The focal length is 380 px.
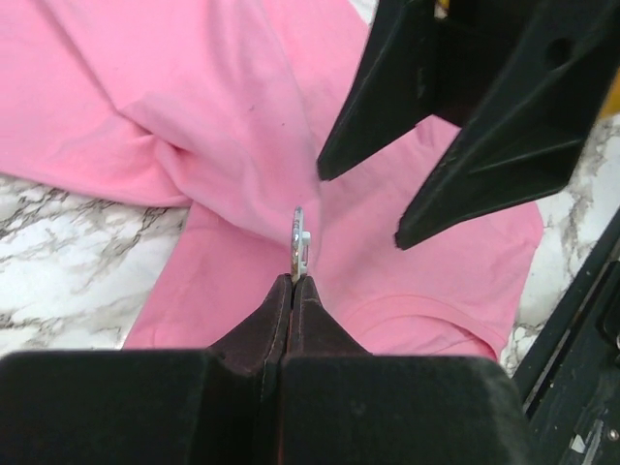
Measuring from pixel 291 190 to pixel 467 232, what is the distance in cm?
18.7

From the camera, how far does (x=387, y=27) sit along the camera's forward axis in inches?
6.42

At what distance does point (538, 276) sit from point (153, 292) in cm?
37.8

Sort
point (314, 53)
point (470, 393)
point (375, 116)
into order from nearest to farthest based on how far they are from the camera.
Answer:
point (470, 393) < point (375, 116) < point (314, 53)

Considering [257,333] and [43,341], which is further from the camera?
[43,341]

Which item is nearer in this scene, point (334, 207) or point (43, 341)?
point (43, 341)

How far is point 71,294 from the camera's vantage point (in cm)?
24.8

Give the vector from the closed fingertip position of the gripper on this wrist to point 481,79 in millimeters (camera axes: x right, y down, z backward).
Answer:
(85, -92, -25)

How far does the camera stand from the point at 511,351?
0.360 metres

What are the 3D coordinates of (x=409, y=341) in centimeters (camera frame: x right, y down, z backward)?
(8.2, 8.9, -32.2)

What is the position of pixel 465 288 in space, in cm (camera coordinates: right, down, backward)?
(14.5, 4.8, -35.8)

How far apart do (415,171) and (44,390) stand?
384mm

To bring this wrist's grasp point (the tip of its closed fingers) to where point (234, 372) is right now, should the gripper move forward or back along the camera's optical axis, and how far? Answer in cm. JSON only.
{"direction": "back", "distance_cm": 10.8}

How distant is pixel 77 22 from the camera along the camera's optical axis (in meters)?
0.310

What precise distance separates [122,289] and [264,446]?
0.753 feet

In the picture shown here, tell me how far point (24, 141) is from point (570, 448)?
52.2 centimetres

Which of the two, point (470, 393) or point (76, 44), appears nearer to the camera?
point (470, 393)

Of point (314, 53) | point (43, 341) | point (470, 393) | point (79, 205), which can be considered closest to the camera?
point (470, 393)

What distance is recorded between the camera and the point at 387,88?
17.7 cm

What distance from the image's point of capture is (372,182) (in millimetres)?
363

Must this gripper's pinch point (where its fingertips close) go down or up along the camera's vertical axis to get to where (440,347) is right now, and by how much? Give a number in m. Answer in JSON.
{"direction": "down", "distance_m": 0.077}

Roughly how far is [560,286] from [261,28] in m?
0.416

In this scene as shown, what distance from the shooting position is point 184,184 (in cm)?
29.6

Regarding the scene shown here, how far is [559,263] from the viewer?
42.0 cm

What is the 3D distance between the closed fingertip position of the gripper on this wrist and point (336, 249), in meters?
0.180

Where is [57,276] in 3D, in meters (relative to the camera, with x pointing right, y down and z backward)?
(-0.169, 0.026, -0.249)

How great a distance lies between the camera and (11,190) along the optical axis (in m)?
0.255
